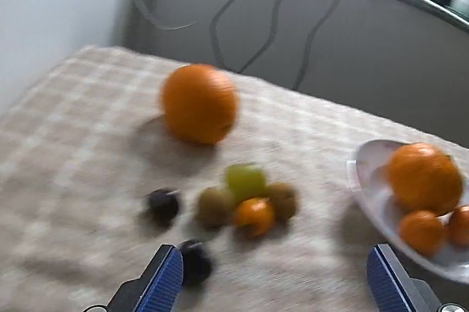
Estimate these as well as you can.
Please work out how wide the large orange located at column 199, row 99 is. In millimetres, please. ~65 mm.
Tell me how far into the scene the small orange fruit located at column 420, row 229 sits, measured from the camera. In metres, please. ~0.22 m.
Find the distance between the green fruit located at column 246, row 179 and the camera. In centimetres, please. ~23 cm.
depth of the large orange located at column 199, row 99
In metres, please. ~0.25 m.
